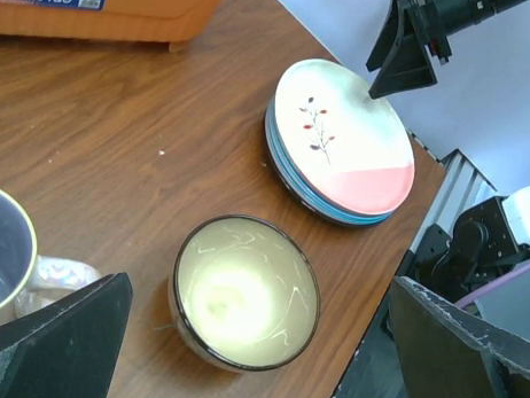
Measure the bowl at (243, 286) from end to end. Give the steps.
Real size ≈ 13.0 cm
Endpoints: (244, 216), (244, 372)
Size in pixels = 372 - 216 = 156 px
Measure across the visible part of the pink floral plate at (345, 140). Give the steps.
Real size ≈ 20.7 cm
Endpoints: (282, 77), (404, 199)
Size in pixels = √((404 - 282)² + (199 - 77)²) = 173 px
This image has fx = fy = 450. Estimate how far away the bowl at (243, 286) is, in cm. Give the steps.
Depth = focal length · real size / size in pixels = 450 · 13.0 / 156 = 37.5 cm
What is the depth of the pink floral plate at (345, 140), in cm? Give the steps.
Depth = focal length · real size / size in pixels = 450 · 20.7 / 173 = 53.8 cm
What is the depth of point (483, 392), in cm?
8.2
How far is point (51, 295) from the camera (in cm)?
26.0
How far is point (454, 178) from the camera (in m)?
0.716
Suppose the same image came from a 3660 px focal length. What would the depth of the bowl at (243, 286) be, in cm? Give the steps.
Depth = focal length · real size / size in pixels = 3660 · 13.0 / 156 = 305.0 cm
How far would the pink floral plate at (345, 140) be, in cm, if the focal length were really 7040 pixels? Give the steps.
Depth = focal length · real size / size in pixels = 7040 · 20.7 / 173 = 842.4 cm
